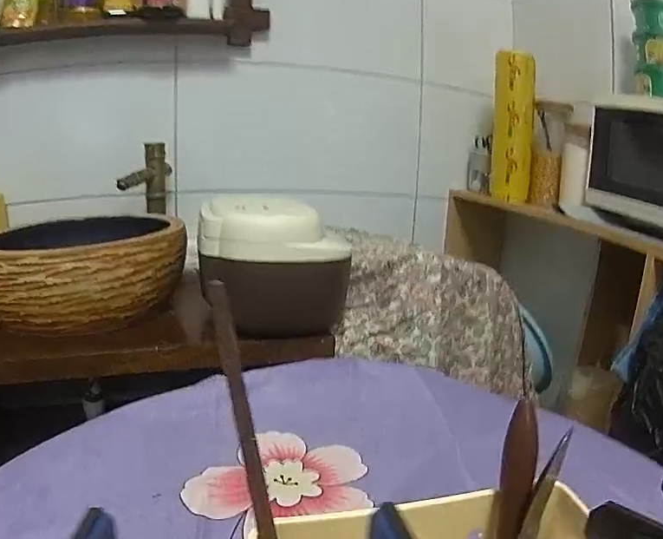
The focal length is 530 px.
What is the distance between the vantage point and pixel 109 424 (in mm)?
479

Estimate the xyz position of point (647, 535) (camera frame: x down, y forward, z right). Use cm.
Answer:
(7.1, 12.4, 9.9)

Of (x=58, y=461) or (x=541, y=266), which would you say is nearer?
(x=58, y=461)

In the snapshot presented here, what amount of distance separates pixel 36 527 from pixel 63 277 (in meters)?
0.428

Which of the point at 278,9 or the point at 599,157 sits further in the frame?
the point at 278,9

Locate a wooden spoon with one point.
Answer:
(255,483)

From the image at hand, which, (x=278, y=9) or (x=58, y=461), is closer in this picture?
(x=58, y=461)

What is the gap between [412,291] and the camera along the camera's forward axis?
862 mm

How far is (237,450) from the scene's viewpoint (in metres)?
0.469

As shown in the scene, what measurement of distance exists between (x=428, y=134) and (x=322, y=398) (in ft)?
3.099

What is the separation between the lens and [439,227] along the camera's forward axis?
1.398 m

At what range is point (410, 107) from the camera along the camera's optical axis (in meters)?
1.291

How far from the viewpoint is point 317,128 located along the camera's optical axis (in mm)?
1222

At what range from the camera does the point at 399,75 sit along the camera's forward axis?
1263 millimetres

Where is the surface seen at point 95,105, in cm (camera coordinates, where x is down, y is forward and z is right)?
(-37.2, 102.7, -48.1)

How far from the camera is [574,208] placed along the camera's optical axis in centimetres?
105.8

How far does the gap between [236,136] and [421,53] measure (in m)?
0.523

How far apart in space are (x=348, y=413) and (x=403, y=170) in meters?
0.893
